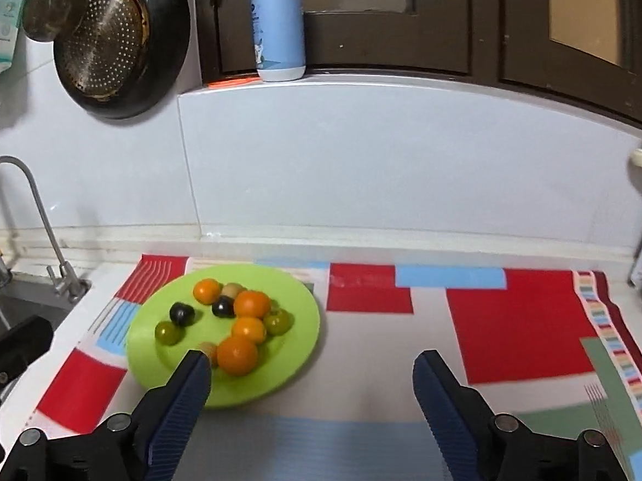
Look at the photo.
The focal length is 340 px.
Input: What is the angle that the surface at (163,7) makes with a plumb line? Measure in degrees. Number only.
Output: 1
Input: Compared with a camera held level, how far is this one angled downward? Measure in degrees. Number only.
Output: 31
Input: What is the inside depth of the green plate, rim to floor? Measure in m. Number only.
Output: 0.016
